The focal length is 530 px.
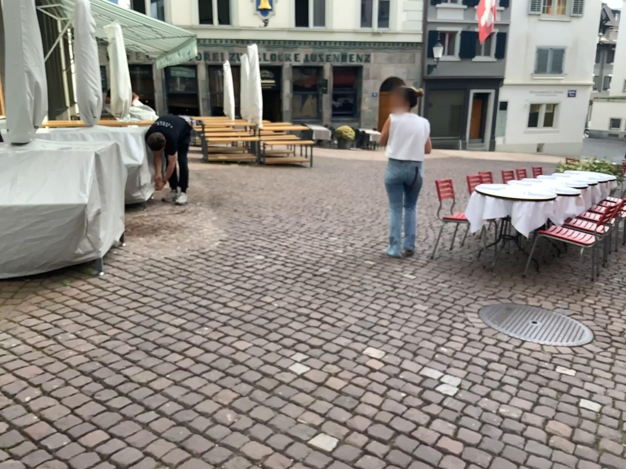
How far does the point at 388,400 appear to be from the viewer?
251 cm

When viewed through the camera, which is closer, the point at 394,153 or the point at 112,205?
the point at 112,205

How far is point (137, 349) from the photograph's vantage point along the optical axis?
2.83 meters

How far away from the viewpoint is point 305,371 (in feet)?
8.96

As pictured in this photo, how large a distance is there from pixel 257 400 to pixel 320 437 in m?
0.38

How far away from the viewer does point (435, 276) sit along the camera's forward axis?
453 cm

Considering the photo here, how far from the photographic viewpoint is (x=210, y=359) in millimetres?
2785

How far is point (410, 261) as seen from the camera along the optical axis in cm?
491

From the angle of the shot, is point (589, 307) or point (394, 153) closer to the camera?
point (589, 307)

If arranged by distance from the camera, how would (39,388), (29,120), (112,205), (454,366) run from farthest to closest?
(112,205)
(29,120)
(454,366)
(39,388)

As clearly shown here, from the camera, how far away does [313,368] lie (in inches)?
109

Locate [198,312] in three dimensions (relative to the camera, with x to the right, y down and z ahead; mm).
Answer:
(-701, 499, 3365)

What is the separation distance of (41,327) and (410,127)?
3.34 m

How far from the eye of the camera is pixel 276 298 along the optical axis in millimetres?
3725

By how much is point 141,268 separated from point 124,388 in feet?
5.94

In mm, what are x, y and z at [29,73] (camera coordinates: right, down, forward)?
(-2035, -1182, 3848)

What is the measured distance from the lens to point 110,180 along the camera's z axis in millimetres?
4246

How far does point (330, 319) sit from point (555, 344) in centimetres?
142

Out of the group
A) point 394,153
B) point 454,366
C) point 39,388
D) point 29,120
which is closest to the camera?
point 39,388

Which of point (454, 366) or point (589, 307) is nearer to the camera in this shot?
point (454, 366)

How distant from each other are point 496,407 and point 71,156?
11.1 ft

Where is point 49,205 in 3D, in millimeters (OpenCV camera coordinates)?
(-1726, -197, 3510)

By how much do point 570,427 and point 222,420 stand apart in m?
1.56
